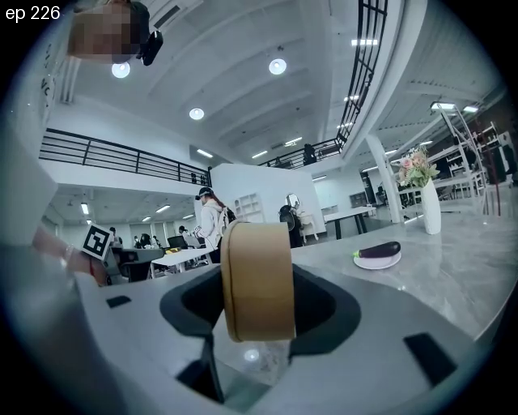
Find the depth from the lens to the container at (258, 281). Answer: Depth: 0.11 m.
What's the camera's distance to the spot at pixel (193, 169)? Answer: Looks like 4.58 m.
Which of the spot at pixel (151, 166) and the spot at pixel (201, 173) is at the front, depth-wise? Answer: The spot at pixel (151, 166), I think.
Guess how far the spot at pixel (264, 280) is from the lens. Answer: 0.11 m, roughly.
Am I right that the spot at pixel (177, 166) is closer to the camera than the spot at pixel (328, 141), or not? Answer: yep
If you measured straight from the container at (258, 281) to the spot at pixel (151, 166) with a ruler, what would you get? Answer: They're about 4.69 m apart.
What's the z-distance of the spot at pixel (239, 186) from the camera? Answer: Approximately 4.43 m.
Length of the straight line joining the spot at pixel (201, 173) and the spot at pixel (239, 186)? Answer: Somewhere around 2.02 m.
